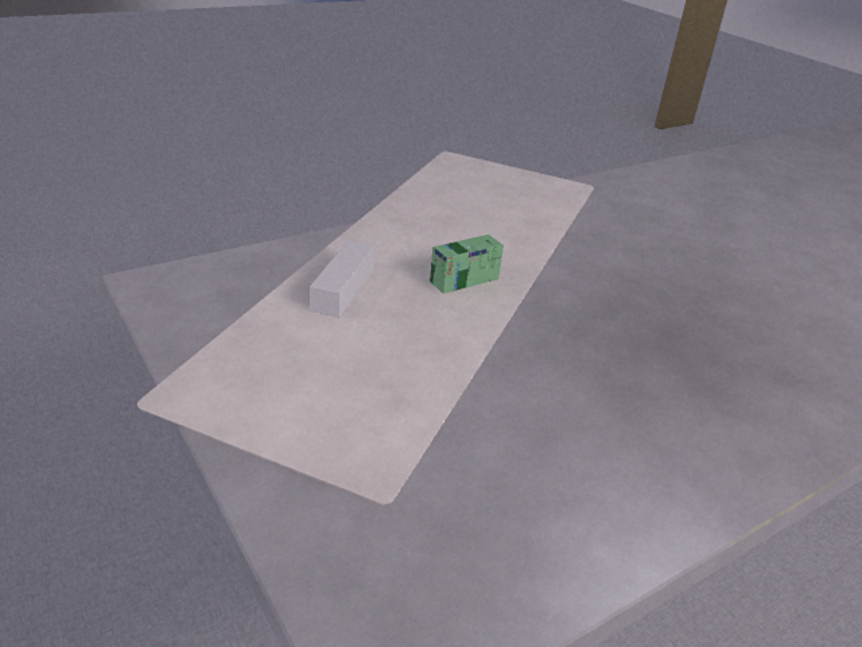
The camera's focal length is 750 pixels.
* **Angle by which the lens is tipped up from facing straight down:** 56 deg
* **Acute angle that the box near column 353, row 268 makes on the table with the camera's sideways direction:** 74 deg
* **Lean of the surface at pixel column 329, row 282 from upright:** 89 deg
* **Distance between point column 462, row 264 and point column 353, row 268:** 0.115 m
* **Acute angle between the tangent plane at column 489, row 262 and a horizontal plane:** 90 deg
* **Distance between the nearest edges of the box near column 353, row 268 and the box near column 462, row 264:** 0.065 m
